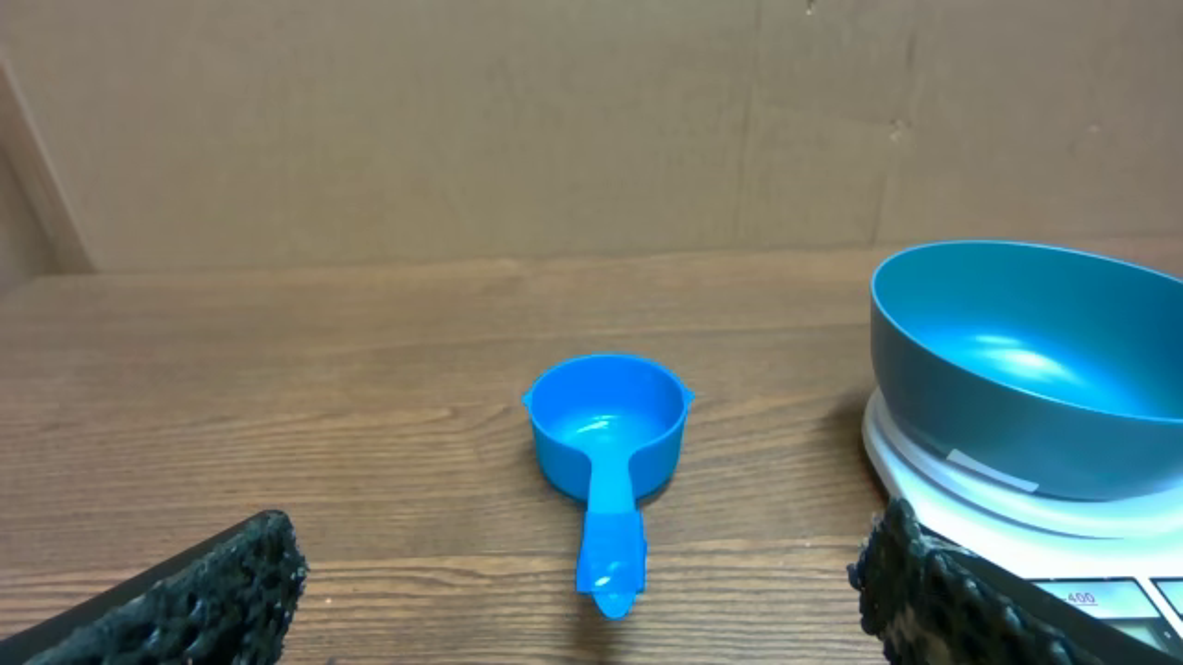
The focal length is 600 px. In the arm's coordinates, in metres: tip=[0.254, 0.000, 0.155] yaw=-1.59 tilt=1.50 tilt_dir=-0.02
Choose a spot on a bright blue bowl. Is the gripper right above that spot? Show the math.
Bright blue bowl: pixel (1028, 331)
Where the gripper would land: below the image
Gap right in the image ≈ 0.258 m
Gap up in the image ≈ 0.243 m
Image right, in the arm's axes = (cos(yaw), sin(yaw)) = (cos(-1.59), sin(-1.59)) = (-0.019, -1.000)
Image up, in the arm's axes = (-sin(yaw), cos(yaw)) = (1.000, -0.019)
Move = gap right × image right + gap up × image up = 0.258 × (-0.019, -1.000) + 0.243 × (1.000, -0.019) = (0.238, -0.263) m
Target = tip + move = (0.254, 0.000) + (0.238, -0.263) = (0.492, -0.263) m
Length of the move = √(0.238² + (-0.263)²) = 0.355 m
Lined up (within 0.02 m)? 0.355 ≥ 0.02, so no
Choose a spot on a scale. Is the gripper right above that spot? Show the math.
Scale: pixel (1095, 551)
Where the gripper would land: below the image
Gap right in the image ≈ 0.219 m
Gap up in the image ≈ 0.112 m
Image right, in the arm's axes = (cos(yaw), sin(yaw)) = (cos(-1.59), sin(-1.59)) = (-0.019, -1.000)
Image up, in the arm's axes = (-sin(yaw), cos(yaw)) = (1.000, -0.019)
Move = gap right × image right + gap up × image up = 0.219 × (-0.019, -1.000) + 0.112 × (1.000, -0.019) = (0.108, -0.221) m
Target = tip + move = (0.254, 0.000) + (0.108, -0.221) = (0.362, -0.221) m
Length of the move = √(0.108² + (-0.221)²) = 0.246 m
Lined up (within 0.02 m)? 0.246 ≥ 0.02, so no
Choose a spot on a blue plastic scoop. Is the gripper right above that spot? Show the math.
Blue plastic scoop: pixel (605, 399)
Where the gripper would land: below the image
Gap right in the image ≈ 0.005 m
Gap up in the image ≈ 0.236 m
Image right, in the arm's axes = (cos(yaw), sin(yaw)) = (cos(-1.59), sin(-1.59)) = (-0.019, -1.000)
Image up, in the arm's axes = (-sin(yaw), cos(yaw)) = (1.000, -0.019)
Move = gap right × image right + gap up × image up = 0.005 × (-0.019, -1.000) + 0.236 × (1.000, -0.019) = (0.236, -0.009) m
Target = tip + move = (0.254, 0.000) + (0.236, -0.009) = (0.490, -0.009) m
Length of the move = √(0.236² + (-0.009)²) = 0.236 m
Lined up (within 0.02 m)? 0.236 ≥ 0.02, so no
